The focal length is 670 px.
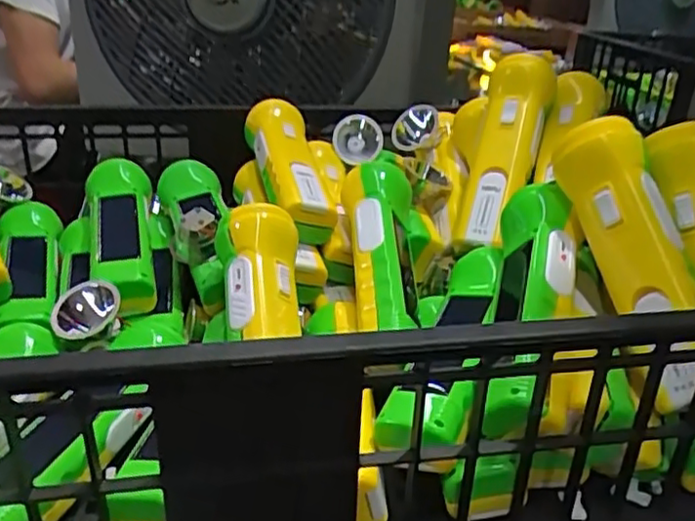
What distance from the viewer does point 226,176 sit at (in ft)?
1.88

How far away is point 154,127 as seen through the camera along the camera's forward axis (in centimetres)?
58.7

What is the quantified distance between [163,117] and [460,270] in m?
0.34

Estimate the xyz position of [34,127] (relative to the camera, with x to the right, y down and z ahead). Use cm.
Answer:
(-27.0, -11.5, 58.3)

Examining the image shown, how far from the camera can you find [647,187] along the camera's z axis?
381 mm

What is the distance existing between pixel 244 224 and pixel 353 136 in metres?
0.23

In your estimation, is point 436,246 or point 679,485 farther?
point 436,246

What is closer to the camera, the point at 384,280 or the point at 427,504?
the point at 427,504

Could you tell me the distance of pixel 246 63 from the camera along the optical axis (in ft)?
2.23

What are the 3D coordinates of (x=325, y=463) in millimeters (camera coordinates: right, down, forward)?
(-10, 92, 306)

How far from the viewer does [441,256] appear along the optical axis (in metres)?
0.50

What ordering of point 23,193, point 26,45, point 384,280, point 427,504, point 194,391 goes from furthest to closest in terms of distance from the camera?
point 26,45 > point 23,193 > point 384,280 > point 427,504 > point 194,391

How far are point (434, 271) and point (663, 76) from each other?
0.96m

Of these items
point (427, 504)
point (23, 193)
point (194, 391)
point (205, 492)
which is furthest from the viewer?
point (23, 193)

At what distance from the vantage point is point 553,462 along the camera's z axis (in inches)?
14.46

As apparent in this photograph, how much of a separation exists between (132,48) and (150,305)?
1.214ft

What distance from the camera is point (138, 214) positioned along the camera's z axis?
52.3 cm

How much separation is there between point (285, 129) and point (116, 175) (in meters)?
0.15

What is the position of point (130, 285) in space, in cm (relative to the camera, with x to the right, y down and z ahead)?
(-14.8, 1.7, 46.1)

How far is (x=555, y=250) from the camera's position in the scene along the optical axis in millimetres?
393

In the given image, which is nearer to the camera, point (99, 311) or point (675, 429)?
point (675, 429)

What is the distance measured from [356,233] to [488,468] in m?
0.18

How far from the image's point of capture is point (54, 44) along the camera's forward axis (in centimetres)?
109.0
